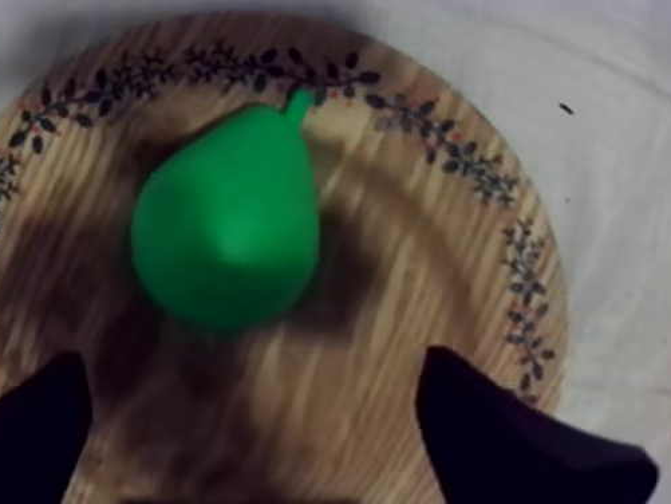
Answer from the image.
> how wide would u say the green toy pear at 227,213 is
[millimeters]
63 mm
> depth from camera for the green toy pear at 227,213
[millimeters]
162 mm
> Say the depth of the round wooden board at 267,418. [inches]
8.9 in
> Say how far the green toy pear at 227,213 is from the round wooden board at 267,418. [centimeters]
10.8 cm
